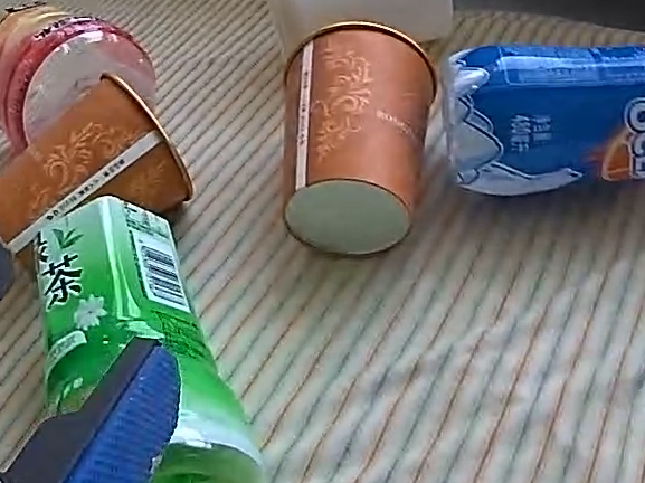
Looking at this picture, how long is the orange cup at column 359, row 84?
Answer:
101 mm, roughly.
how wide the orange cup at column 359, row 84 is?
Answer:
That'd be about 55 mm.
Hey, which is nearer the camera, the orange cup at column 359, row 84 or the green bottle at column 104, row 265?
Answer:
The green bottle is in front.
